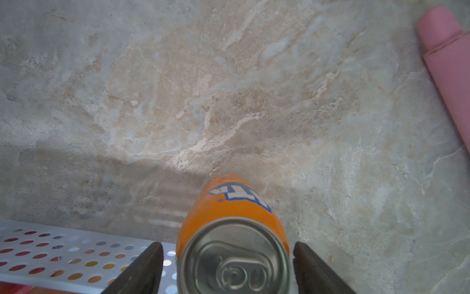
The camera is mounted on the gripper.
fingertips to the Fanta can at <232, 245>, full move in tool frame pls 2 mm right, 17 mm up, 9 mm back
